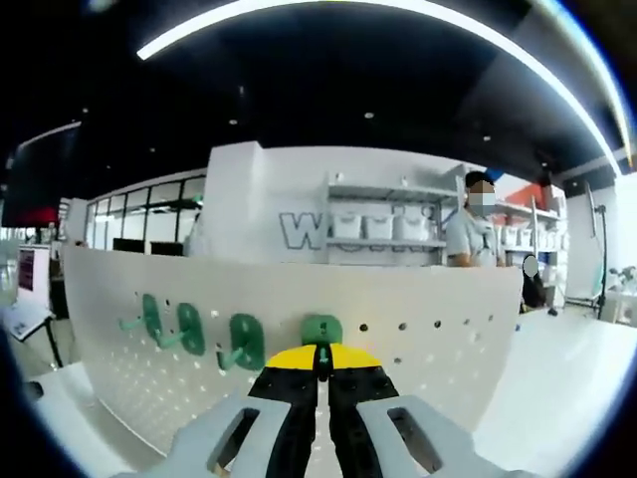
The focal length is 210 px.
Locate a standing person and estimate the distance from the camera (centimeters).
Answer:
(472, 234), 105.7 centimeters

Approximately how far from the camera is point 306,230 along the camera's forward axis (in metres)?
2.660

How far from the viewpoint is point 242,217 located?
2477 millimetres

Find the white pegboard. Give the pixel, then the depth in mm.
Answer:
[438,324], 124 mm

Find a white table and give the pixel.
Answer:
(567, 388)

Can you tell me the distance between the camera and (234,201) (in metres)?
2.486

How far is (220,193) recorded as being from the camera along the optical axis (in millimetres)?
2501

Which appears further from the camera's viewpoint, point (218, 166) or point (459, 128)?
point (218, 166)

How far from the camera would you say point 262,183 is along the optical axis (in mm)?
2712

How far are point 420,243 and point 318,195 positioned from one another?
1.398 m

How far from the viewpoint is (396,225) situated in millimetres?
1994

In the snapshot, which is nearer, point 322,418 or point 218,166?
point 322,418

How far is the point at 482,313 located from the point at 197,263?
21.6 cm

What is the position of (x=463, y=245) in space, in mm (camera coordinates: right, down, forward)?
(840, -8, 1056)

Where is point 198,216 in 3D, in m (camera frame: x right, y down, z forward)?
(-1.601, -0.391, 2.383)

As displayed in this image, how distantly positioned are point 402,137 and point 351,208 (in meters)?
1.161

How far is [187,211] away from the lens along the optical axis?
326.8cm

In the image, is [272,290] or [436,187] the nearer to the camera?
[272,290]

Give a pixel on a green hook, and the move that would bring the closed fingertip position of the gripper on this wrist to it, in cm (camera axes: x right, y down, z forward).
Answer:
(321, 332), offset (-1.1, -0.2, -0.4)

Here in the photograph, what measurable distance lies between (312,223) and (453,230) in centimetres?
180.3

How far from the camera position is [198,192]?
3.254m
